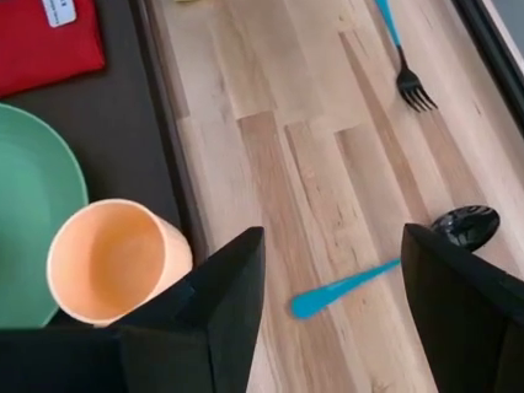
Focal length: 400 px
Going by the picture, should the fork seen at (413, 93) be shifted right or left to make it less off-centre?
left
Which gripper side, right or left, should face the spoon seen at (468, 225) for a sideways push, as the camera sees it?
right
